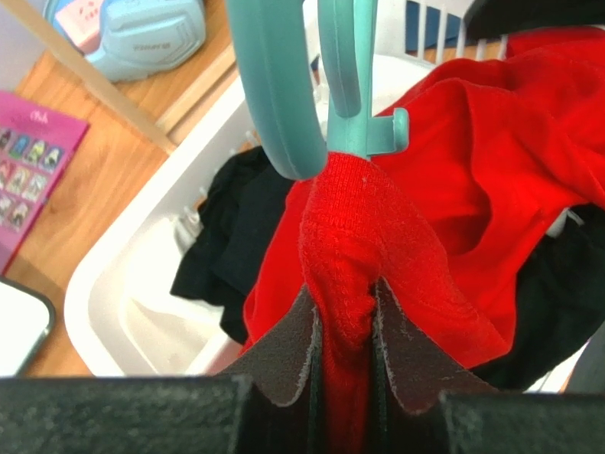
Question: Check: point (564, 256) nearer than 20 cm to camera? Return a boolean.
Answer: false

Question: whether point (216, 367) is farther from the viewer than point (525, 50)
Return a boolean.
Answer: true

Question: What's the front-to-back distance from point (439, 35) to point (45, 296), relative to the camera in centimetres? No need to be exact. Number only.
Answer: 10

